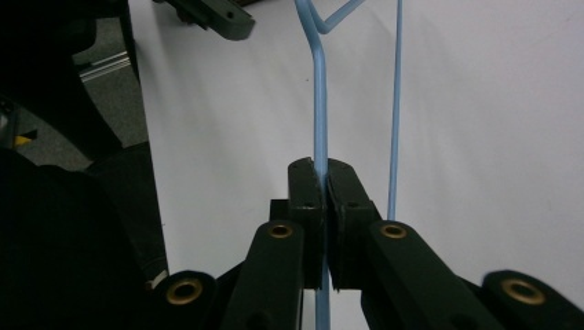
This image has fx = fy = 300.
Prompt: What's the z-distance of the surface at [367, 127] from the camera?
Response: Close to 25.3cm.

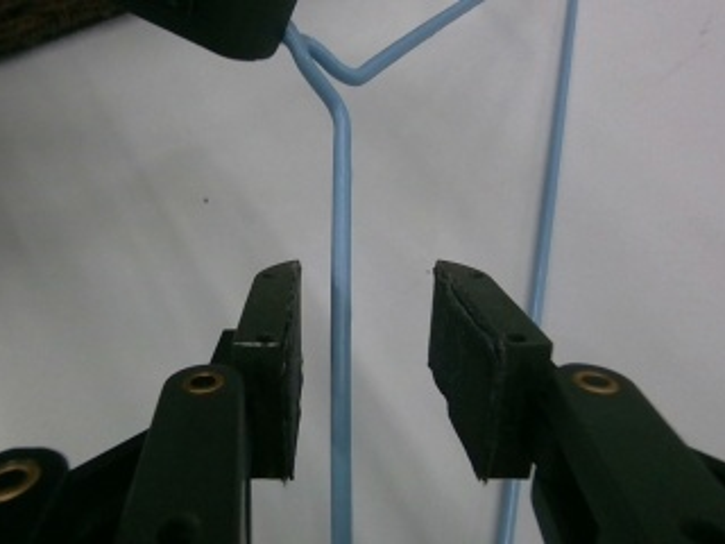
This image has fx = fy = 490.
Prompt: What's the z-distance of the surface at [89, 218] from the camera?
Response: Close to 18.7cm.

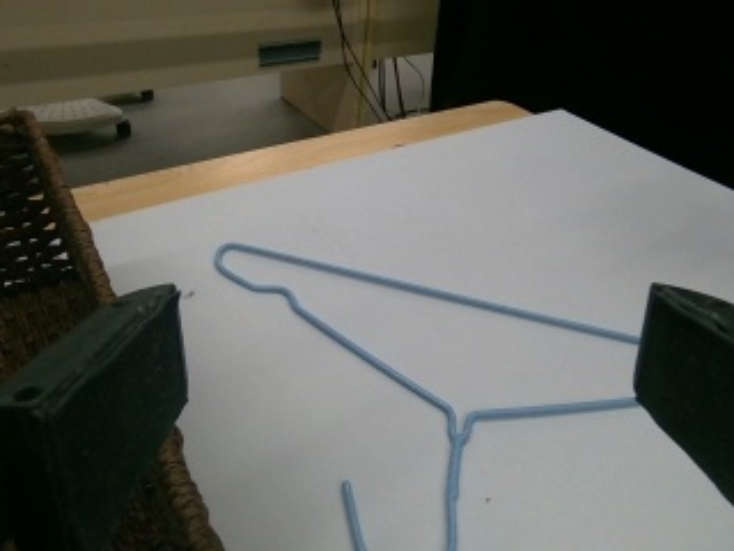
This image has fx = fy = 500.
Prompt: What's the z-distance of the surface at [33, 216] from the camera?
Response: Close to 30.7cm.

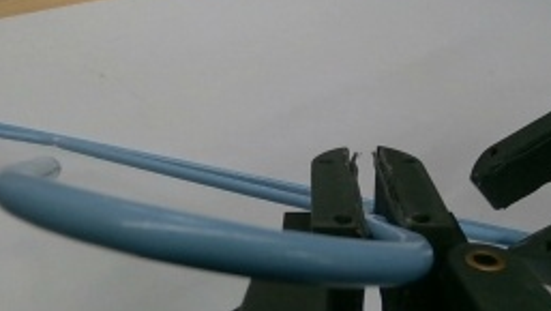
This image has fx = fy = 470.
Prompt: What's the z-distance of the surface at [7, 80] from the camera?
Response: Close to 28.5cm.

